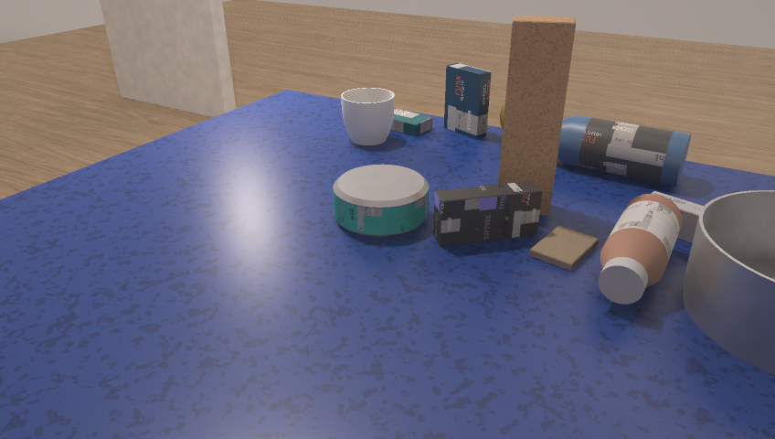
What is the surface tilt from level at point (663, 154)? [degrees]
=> 64
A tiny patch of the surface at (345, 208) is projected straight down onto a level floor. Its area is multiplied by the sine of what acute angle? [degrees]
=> 0
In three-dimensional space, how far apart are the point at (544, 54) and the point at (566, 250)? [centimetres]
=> 15.7
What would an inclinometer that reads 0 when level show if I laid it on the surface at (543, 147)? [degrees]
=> 90
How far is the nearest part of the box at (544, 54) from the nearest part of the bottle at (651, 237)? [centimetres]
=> 6.2
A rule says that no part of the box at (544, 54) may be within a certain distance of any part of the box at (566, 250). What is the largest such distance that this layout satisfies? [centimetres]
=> 2.8
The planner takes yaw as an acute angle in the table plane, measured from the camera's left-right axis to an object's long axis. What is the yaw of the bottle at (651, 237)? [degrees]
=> 58
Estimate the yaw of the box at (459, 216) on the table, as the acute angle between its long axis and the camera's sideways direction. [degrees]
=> 12
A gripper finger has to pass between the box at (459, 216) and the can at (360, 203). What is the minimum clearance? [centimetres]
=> 1.4
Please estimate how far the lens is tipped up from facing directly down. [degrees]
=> 62
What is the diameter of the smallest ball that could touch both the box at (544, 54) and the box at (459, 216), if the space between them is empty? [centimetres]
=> 1.9
